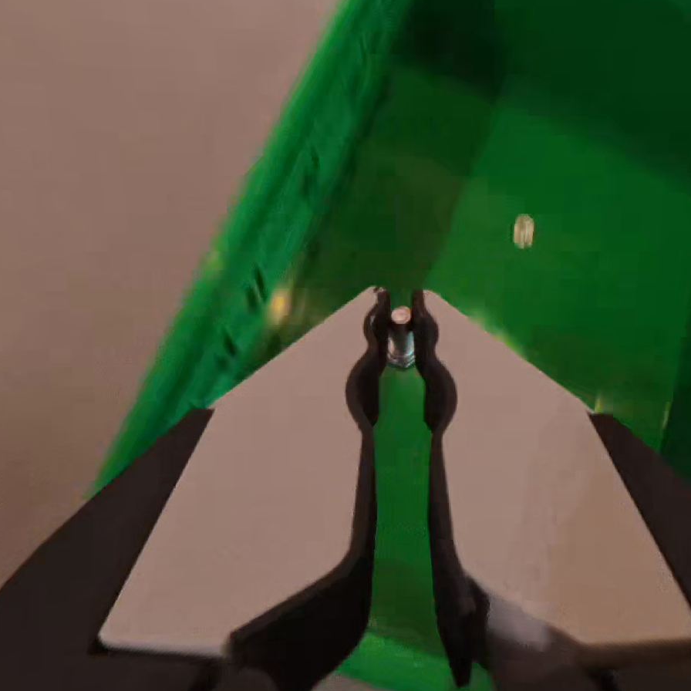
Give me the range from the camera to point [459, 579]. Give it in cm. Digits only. 6.9
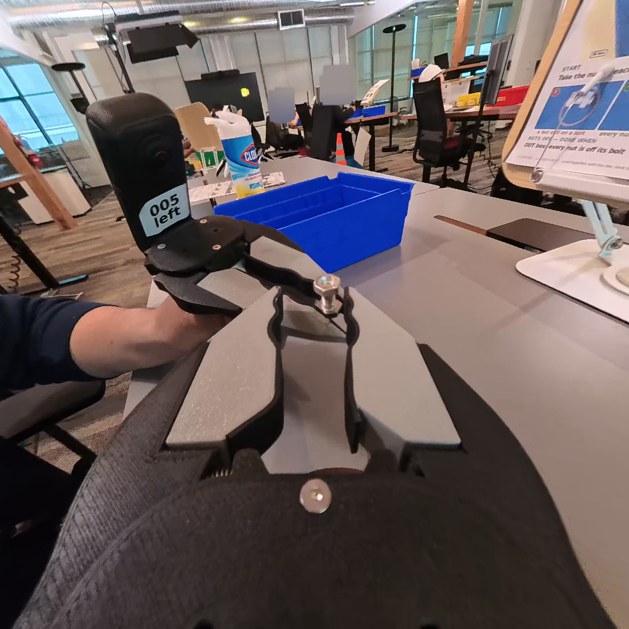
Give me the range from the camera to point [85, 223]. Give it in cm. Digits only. 424.0
